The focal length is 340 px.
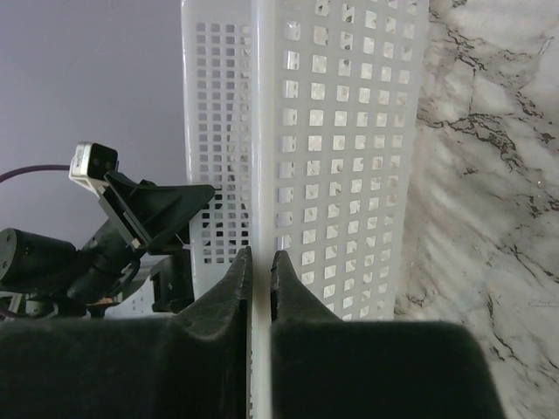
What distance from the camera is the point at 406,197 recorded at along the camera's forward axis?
206 mm

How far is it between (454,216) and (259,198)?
0.106 meters

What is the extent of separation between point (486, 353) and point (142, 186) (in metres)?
0.327

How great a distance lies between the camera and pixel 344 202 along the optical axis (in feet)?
0.568

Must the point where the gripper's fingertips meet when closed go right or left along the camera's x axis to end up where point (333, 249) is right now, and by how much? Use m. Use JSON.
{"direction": "right", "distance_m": 0.032}

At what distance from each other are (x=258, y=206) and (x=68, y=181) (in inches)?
25.77

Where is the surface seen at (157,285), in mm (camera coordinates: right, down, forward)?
(-179, 106, 491)

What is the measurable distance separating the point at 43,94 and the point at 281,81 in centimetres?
58.5

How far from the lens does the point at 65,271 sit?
1.197 ft

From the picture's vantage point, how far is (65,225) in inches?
27.80

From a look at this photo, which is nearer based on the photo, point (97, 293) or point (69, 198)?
point (97, 293)

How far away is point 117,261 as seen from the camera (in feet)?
1.261

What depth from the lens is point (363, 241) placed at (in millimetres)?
189

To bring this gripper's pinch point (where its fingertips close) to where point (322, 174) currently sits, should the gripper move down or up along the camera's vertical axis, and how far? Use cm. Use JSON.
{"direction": "up", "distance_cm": 3.7}

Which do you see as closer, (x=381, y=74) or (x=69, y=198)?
(x=381, y=74)

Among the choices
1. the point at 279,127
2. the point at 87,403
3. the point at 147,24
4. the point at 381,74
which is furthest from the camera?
the point at 147,24

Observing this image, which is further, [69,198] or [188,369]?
[69,198]

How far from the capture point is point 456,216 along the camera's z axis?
0.173m

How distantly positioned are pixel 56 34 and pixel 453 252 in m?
0.606

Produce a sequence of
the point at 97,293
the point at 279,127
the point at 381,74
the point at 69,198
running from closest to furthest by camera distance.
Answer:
the point at 279,127, the point at 381,74, the point at 97,293, the point at 69,198

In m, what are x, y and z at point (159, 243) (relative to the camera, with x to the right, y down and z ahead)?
(-0.126, 0.033, 0.351)

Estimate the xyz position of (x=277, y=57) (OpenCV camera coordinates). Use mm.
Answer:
(-2, -57, 125)

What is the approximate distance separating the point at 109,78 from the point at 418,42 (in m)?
0.540

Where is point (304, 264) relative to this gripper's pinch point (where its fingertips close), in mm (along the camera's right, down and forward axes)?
(17, 6, 16)

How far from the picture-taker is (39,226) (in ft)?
2.261

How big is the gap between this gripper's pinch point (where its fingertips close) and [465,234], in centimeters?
9.9

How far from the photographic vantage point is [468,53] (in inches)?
6.28
